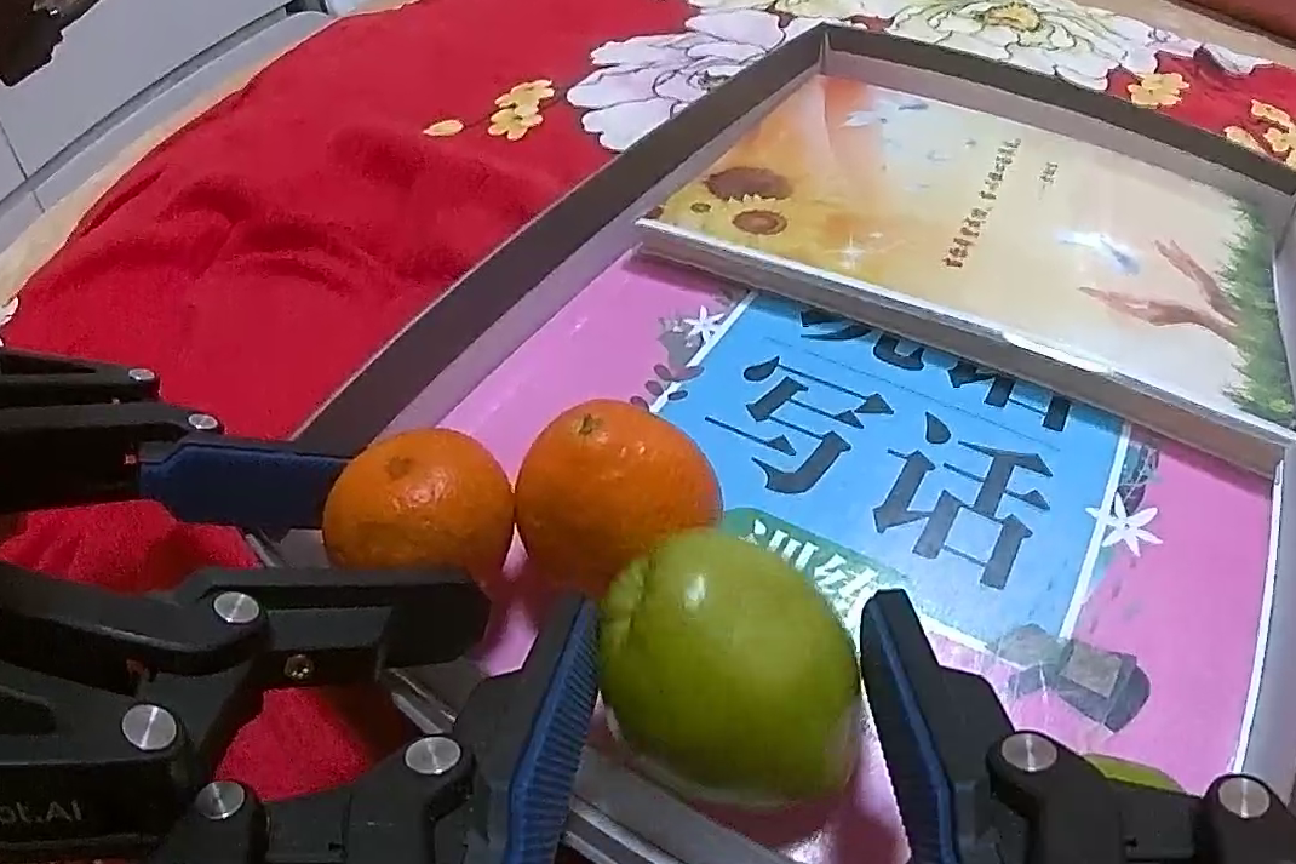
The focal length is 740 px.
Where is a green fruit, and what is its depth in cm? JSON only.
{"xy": [728, 668], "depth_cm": 10.2}
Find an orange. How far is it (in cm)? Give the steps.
Pixel: (607, 481)
Endpoints: (523, 542), (688, 436)
Size in pixels = sqrt((688 - 523)^2 + (542 - 436)^2) = 196 px
Actual size ≈ 3.8 cm
Distance = focal length * actual size / size in pixels = 740 * 3.8 / 196 = 14.3 cm
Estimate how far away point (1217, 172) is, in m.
0.24
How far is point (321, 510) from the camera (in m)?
0.14
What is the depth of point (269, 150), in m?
0.30
